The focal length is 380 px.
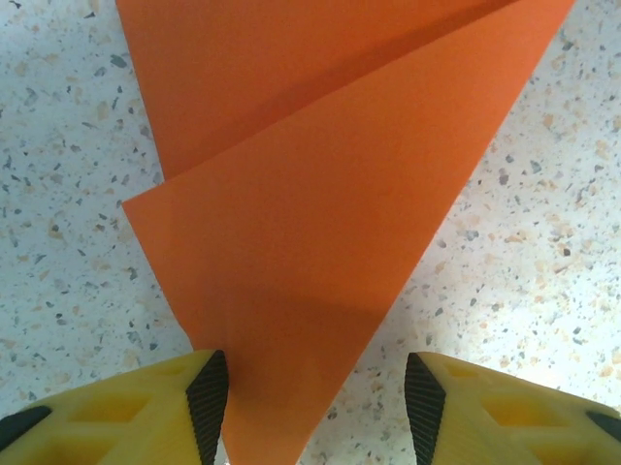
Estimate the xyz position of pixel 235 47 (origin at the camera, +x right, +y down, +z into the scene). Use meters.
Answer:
(-0.021, -0.051, 0.104)

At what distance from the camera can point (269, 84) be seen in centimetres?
10.5

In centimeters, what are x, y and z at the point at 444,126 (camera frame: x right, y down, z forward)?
(3.7, -2.9, 10.4)

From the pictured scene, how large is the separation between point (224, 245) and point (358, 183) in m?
0.040

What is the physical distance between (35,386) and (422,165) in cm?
12.5

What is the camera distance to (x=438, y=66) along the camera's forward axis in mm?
104

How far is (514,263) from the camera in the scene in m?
0.106

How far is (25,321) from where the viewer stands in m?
0.106

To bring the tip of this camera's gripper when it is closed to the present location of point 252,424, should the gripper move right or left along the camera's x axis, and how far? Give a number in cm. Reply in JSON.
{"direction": "left", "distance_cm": 1.7}

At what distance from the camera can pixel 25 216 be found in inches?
4.20

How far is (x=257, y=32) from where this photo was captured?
10.5 cm

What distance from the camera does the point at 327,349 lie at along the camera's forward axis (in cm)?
10.4

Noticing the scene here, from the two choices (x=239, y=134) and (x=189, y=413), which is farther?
(x=239, y=134)

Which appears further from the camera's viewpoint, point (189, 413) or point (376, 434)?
point (376, 434)

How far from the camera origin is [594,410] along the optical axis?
62 millimetres

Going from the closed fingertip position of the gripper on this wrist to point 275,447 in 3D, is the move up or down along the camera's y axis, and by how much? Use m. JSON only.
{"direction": "down", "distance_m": 0.026}

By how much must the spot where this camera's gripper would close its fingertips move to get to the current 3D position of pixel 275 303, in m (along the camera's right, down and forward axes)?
(-0.011, -0.015, 0.011)

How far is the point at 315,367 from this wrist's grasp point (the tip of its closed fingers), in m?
0.011

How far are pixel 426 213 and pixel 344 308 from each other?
0.034 meters

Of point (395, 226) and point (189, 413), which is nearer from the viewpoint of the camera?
point (189, 413)

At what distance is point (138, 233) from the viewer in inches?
4.10

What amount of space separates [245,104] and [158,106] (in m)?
0.025

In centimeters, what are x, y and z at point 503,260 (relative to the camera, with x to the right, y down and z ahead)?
(5.4, 0.8, 10.6)

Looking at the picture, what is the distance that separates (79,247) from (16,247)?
1.8 cm

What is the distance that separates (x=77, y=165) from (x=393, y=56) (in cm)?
9.5
